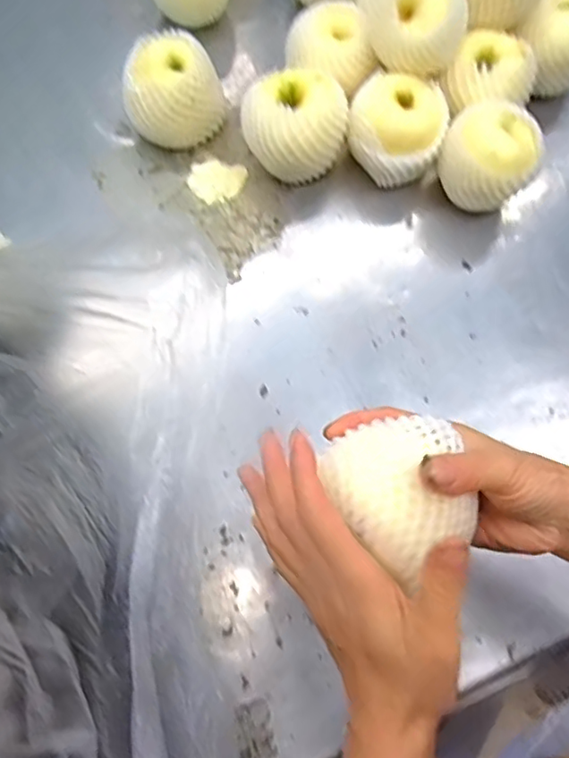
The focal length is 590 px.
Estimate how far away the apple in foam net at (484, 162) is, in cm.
57.6
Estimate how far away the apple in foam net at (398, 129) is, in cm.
58.8
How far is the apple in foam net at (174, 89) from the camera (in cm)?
59.6
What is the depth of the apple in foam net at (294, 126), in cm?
58.4
